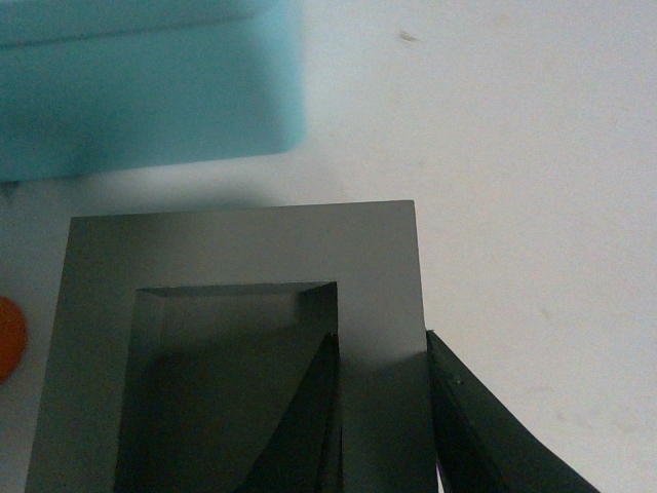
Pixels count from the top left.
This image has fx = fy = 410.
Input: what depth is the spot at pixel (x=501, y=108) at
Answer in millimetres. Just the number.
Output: 194
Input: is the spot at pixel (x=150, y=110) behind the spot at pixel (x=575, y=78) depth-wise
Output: no
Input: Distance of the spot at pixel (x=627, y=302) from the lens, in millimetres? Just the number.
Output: 166
